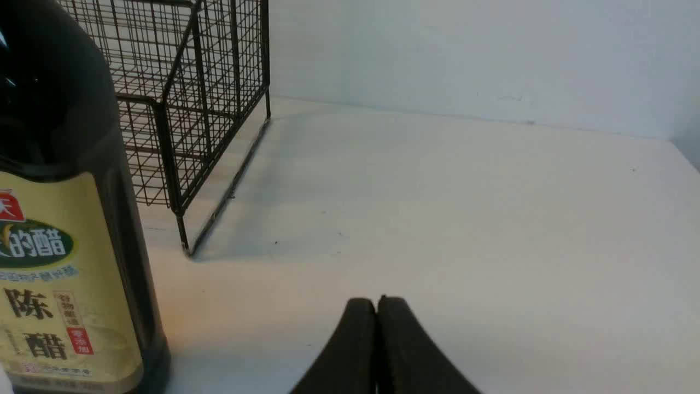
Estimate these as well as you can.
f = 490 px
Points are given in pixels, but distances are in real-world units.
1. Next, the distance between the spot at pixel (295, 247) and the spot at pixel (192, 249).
7.6 centimeters
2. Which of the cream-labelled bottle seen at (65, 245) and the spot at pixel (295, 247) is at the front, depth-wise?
the cream-labelled bottle seen at (65, 245)
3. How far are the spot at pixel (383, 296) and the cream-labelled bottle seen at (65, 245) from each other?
20.3 centimeters
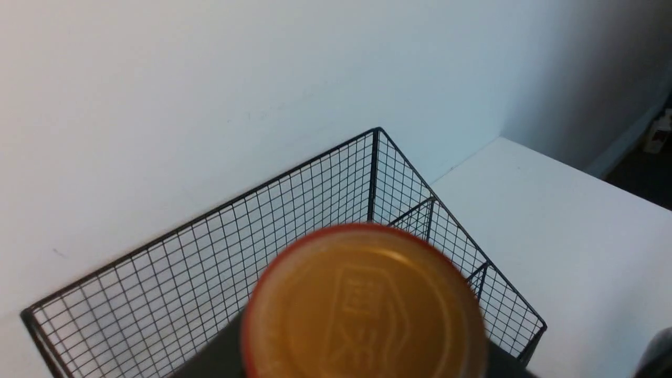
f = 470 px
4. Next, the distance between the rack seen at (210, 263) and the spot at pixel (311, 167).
15.1 centimeters
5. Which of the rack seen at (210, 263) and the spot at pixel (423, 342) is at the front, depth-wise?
the spot at pixel (423, 342)
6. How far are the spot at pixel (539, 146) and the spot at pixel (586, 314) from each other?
53.0 centimeters
